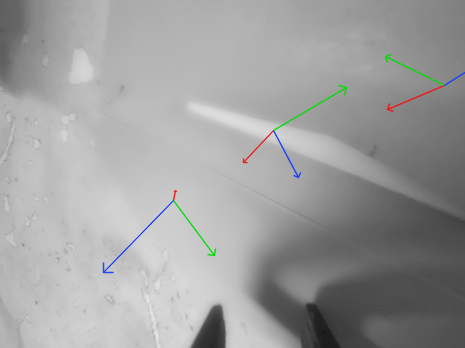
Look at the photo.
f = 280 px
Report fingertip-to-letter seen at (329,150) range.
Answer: Right now, the letter seen at (329,150) is 5.7 cm from the gripper tips.
